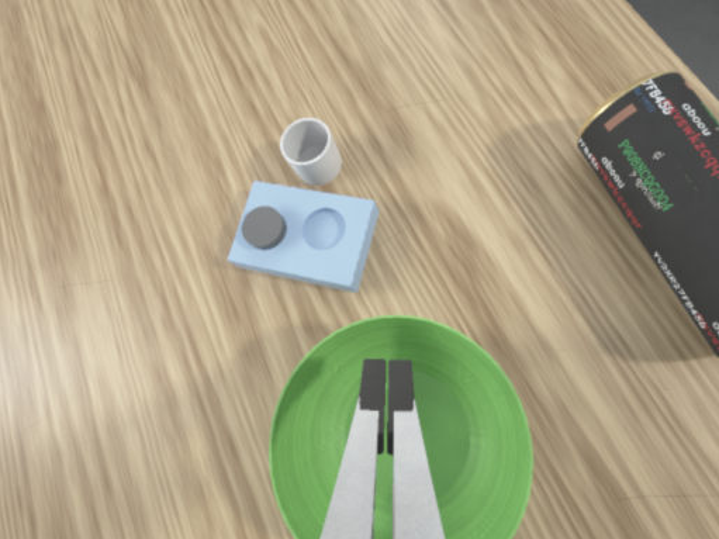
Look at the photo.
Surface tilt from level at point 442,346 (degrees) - 62 degrees
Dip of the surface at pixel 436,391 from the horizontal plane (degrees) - 0 degrees
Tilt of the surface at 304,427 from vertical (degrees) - 27 degrees
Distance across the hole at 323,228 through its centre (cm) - 2.6 centimeters
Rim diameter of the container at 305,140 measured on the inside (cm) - 2.8 centimeters
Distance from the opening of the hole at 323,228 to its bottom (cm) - 0.5 centimeters
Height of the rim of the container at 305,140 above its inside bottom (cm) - 2.5 centimeters
